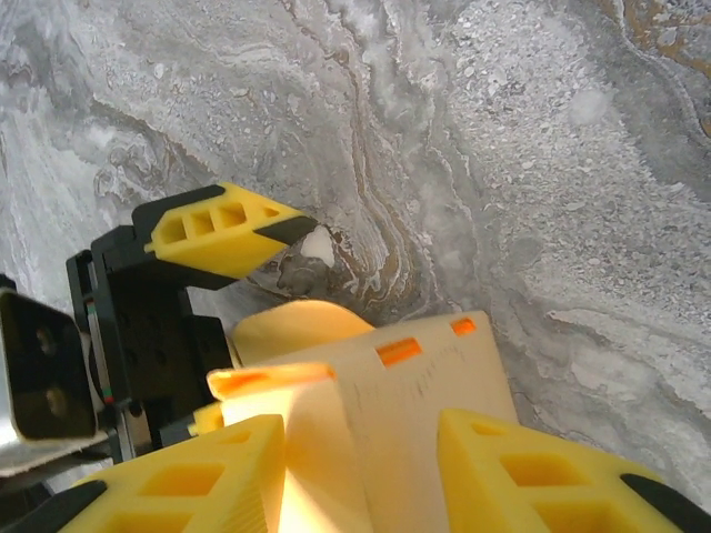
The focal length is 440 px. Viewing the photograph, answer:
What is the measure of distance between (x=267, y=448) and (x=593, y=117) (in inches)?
5.83

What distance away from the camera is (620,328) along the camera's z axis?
0.146 metres

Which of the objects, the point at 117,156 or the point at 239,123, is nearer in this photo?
the point at 239,123

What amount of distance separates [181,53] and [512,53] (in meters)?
0.210

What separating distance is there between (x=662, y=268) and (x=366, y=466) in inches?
4.62

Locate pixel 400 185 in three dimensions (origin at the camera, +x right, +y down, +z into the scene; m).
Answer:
(0.019, -0.035, 0.190)

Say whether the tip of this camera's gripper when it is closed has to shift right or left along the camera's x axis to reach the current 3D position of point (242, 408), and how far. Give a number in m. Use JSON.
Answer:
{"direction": "left", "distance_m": 0.028}

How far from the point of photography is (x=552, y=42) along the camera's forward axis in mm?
156

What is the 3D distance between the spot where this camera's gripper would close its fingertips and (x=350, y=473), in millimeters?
10

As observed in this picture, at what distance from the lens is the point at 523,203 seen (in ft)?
0.532

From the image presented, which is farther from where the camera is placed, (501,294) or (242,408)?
(501,294)

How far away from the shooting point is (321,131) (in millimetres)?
213

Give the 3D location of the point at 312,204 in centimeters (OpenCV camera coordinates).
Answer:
(-2.2, -3.1, 21.7)

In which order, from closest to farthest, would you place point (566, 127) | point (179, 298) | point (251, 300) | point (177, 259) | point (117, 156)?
1. point (566, 127)
2. point (177, 259)
3. point (179, 298)
4. point (251, 300)
5. point (117, 156)

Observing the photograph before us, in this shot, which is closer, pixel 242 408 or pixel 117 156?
pixel 242 408

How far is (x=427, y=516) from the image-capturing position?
0.094 metres

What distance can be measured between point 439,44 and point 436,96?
0.021m

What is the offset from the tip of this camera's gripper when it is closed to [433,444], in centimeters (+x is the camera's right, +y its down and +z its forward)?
(1.8, 0.8, 1.2)

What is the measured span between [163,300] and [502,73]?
173 millimetres

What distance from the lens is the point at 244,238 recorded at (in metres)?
0.179

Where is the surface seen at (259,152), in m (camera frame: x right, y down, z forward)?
(-0.053, -0.062, 0.236)

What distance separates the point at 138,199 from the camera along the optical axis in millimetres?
300

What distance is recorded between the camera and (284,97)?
0.226 metres

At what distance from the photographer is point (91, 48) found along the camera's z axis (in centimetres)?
33.4

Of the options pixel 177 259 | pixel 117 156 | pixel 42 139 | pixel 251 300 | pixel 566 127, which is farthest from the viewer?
pixel 42 139

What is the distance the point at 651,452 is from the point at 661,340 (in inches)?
1.47

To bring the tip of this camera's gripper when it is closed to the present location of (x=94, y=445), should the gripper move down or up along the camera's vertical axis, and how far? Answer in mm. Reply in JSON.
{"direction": "down", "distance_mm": 39}
